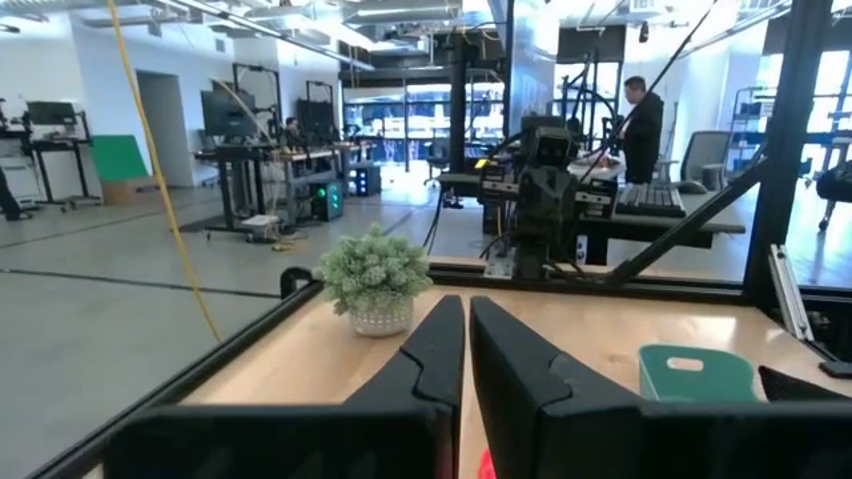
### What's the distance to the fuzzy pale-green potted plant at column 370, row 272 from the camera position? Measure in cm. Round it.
54

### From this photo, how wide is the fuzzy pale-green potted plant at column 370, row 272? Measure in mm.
130

